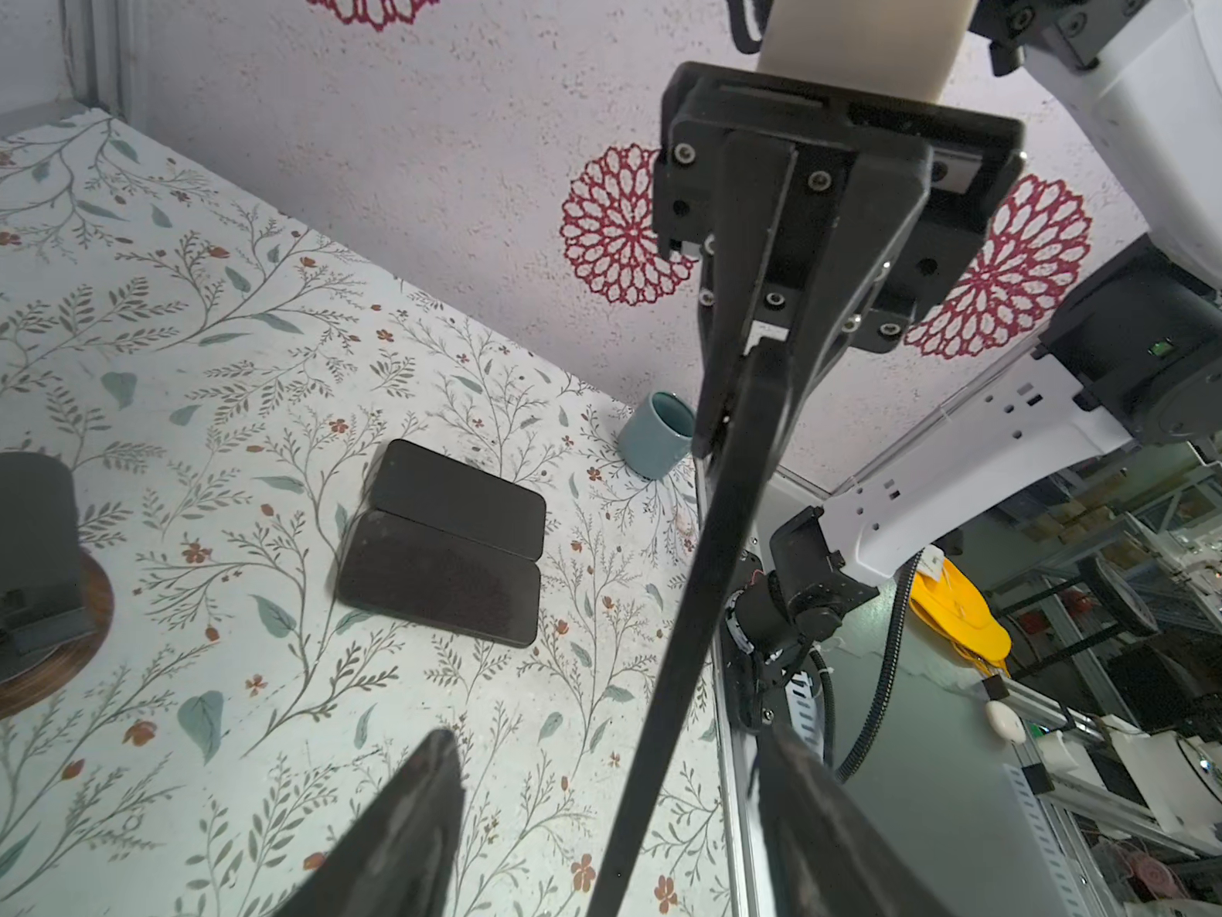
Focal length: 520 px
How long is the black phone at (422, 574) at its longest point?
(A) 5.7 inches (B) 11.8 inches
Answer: A
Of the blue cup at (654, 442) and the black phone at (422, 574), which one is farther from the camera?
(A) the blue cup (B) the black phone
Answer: A
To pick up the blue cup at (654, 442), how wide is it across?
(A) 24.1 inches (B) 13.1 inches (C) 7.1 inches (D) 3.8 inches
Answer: D
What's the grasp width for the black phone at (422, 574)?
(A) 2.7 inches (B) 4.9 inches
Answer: A
